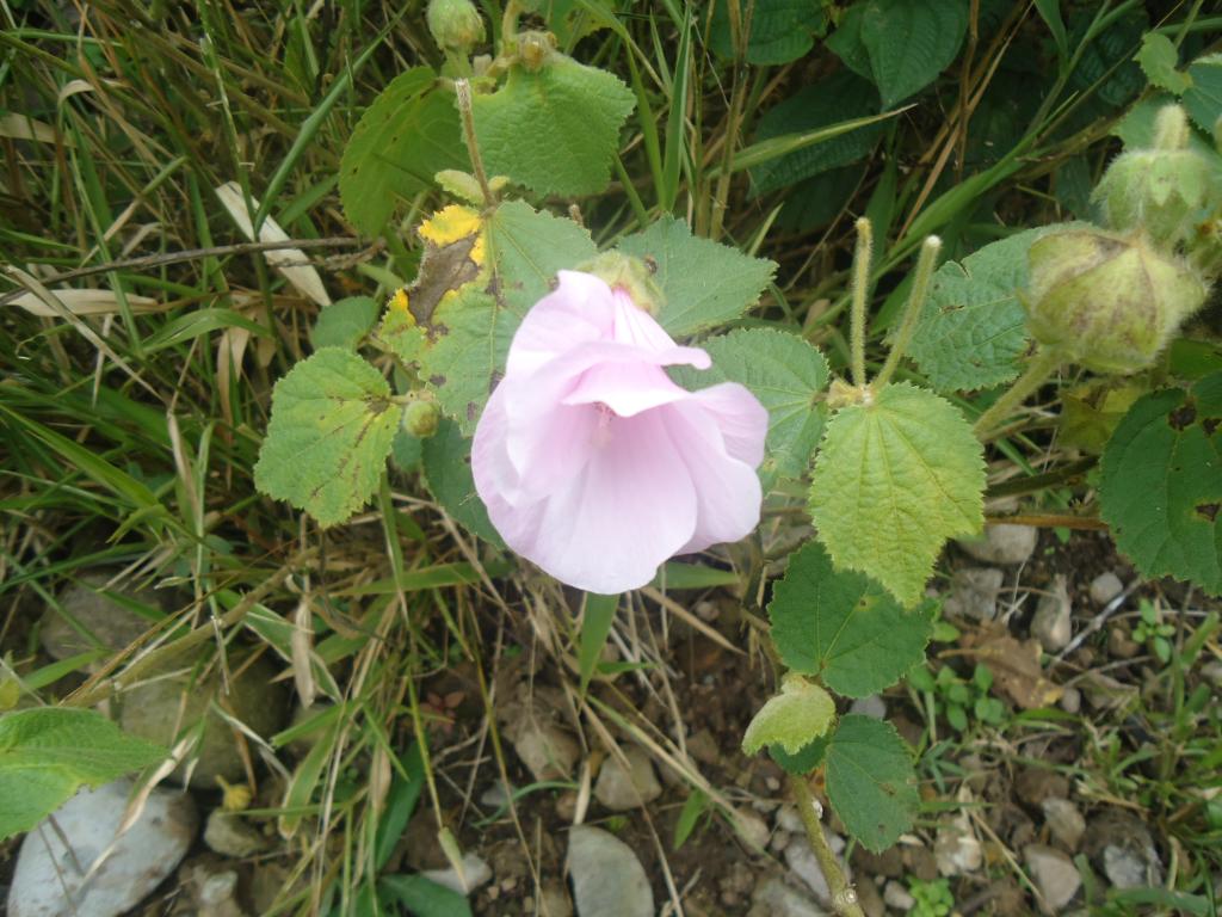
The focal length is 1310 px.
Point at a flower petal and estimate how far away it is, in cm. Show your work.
Pixel: (611, 511)
Opposite edges: (536, 562), (682, 460)
Size in pixels = sqrt((682 - 536)^2 + (562 - 460)^2) = 178 px
Physical size: about 4.6 cm
Depth = focal length * physical size / size in pixels = 1310 * 4.6 / 178 = 33.9 cm
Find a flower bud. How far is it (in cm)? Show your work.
Pixel: (1108, 297)
Opposite edges: (1029, 288), (1195, 309)
Size in pixels = sqrt((1195 - 1029)^2 + (309 - 288)^2) = 167 px
Physical size: about 4.0 cm
Depth = focal length * physical size / size in pixels = 1310 * 4.0 / 167 = 31.4 cm
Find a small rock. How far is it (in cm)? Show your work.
Pixel: (201, 695)
Opposite edges: (119, 726), (284, 706)
Size in pixels = sqrt((284 - 119)^2 + (726 - 706)^2) = 166 px
Physical size: about 7.1 cm
Depth = focal length * physical size / size in pixels = 1310 * 7.1 / 166 = 56.0 cm
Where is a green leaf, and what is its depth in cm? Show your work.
Pixel: (896, 486)
Opposite edges: (876, 578), (915, 388)
Size in pixels = sqrt((915 - 876)^2 + (578 - 388)^2) = 194 px
Physical size: about 5.1 cm
Depth = focal length * physical size / size in pixels = 1310 * 5.1 / 194 = 34.4 cm
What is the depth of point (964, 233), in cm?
54.0
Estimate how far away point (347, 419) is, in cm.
43.6
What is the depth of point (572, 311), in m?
0.312
